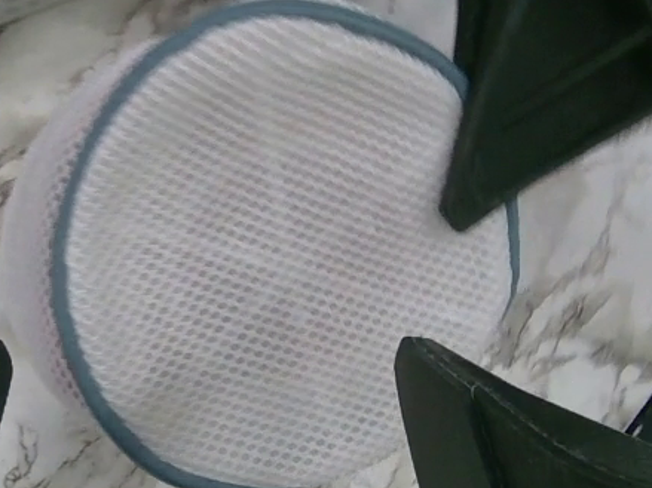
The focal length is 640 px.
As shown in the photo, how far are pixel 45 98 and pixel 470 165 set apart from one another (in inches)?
8.17

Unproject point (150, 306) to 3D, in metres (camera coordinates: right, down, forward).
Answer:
(-0.055, 0.019, 0.194)

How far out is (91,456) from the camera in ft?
0.888

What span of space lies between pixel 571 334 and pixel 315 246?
217mm

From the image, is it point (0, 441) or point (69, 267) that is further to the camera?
point (0, 441)

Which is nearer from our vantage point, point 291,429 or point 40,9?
point 291,429

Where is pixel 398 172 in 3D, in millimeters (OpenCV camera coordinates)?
(23, -23, 217)

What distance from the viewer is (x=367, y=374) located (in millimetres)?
226

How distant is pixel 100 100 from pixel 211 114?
34mm

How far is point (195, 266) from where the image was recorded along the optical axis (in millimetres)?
198

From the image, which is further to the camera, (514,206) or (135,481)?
(135,481)

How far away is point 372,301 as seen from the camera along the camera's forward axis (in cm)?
22.4

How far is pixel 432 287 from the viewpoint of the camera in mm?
230

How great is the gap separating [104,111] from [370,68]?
80 mm

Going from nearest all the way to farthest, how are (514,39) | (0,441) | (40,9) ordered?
(514,39) < (0,441) < (40,9)

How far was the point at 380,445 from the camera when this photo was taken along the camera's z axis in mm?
229

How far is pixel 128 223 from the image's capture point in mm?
186

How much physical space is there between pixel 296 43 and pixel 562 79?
8.3 cm

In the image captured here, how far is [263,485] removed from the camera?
21.4cm

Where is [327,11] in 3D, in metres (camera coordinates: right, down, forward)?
(0.000, -0.068, 0.193)

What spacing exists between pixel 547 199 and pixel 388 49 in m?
0.220

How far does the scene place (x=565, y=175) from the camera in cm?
39.9

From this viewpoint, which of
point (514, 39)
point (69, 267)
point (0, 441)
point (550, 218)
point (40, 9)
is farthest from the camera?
point (550, 218)
